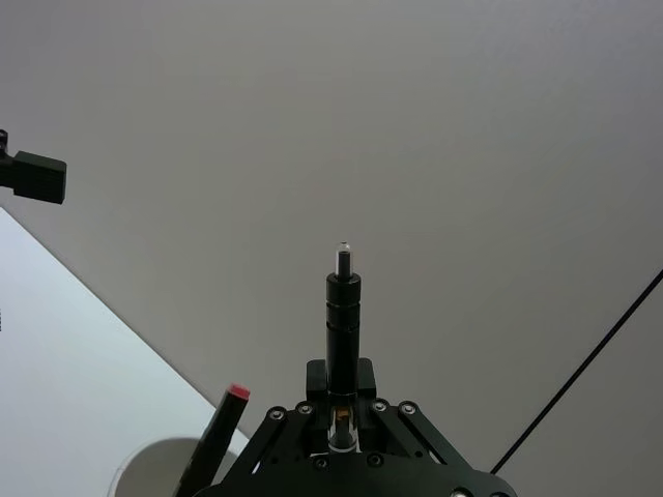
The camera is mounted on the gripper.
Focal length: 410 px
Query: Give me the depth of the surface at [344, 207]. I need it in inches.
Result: 15.0in, roughly.
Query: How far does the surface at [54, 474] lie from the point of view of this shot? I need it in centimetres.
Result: Estimated at 28.6cm.
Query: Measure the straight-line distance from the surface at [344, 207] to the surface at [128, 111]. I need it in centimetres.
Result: ~27.9cm
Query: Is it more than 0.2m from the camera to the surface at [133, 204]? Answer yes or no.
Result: Yes.
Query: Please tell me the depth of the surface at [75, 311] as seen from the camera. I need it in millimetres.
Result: It's 429mm away.
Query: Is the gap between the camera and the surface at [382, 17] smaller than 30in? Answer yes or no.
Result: Yes.
